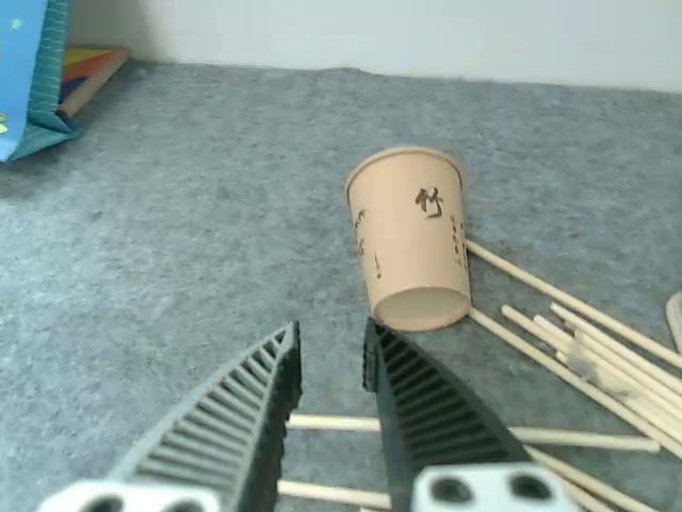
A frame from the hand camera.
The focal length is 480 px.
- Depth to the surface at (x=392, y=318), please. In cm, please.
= 26.7
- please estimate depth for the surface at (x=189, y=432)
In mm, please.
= 90
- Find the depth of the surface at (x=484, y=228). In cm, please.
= 33.1
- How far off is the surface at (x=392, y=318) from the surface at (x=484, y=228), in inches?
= 4.3
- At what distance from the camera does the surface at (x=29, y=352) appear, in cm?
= 28.1
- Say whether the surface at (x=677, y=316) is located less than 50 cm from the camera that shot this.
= Yes
